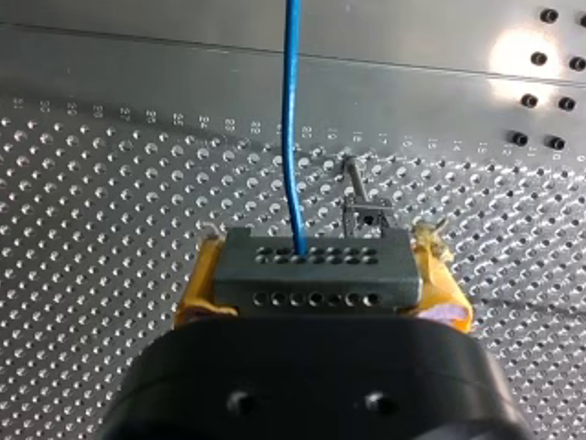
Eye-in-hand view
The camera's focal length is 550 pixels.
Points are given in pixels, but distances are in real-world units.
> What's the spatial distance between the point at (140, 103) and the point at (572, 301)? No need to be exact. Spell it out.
four hundred twenty millimetres
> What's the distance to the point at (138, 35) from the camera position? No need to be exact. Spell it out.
four hundred thirty-seven millimetres
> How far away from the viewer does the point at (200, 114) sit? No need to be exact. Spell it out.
four hundred fifty-six millimetres
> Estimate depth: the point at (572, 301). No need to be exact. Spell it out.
five hundred one millimetres
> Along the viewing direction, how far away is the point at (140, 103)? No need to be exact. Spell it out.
four hundred fifty-five millimetres
